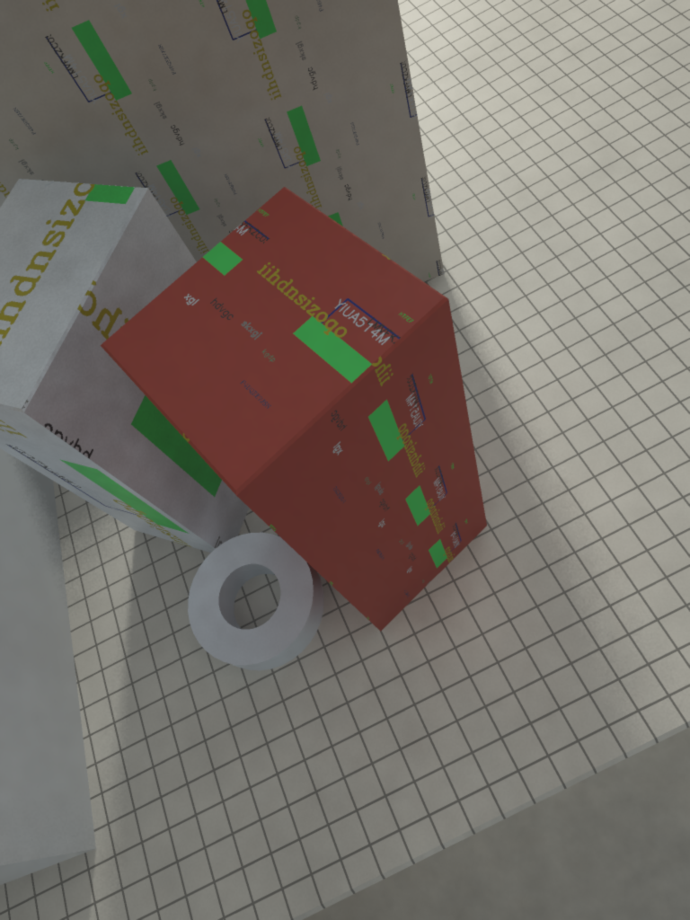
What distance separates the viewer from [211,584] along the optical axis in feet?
1.077

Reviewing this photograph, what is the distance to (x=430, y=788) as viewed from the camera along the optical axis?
0.284 m

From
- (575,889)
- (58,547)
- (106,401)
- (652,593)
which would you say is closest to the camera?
(106,401)

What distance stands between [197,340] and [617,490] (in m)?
0.223

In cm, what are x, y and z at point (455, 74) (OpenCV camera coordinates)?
(7.8, -27.1, 46.6)

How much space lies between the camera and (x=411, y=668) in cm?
30.7

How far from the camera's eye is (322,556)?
21.6 cm

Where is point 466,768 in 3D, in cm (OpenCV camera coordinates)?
(5.2, 13.2, 28.4)

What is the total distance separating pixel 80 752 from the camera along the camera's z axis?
1.066 feet

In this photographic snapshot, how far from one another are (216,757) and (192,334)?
0.713 feet

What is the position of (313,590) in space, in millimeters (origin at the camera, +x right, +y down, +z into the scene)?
(-15, 62, 314)

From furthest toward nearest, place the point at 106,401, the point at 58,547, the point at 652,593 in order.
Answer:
1. the point at 58,547
2. the point at 652,593
3. the point at 106,401

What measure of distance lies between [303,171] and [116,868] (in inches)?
13.08

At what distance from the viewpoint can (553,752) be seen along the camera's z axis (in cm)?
27.9

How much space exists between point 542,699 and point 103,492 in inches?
8.38

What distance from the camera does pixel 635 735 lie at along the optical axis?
27.4 cm

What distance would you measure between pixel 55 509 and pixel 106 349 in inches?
9.28

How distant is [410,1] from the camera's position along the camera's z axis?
0.513 m

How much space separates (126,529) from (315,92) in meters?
0.245

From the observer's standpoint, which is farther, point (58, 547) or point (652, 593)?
point (58, 547)

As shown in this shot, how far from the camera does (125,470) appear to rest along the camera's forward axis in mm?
260

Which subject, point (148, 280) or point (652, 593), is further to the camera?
point (652, 593)
